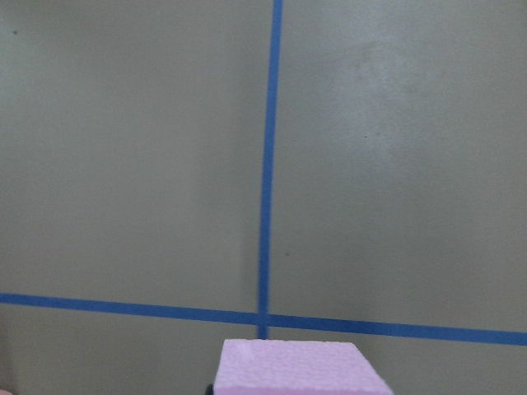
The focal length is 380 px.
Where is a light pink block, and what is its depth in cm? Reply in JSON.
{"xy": [255, 366], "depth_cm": 11.1}
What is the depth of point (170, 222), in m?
0.371
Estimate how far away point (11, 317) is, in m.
0.383
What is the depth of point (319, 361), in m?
0.116
